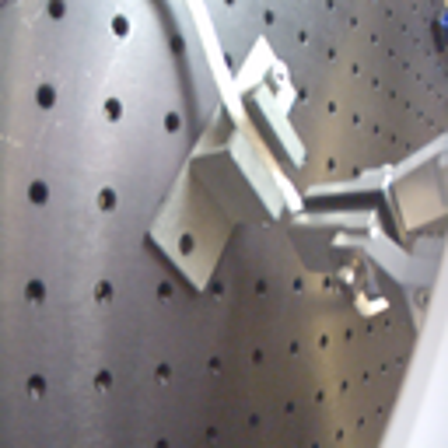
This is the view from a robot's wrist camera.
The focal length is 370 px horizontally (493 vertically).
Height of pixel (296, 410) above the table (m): 0.000
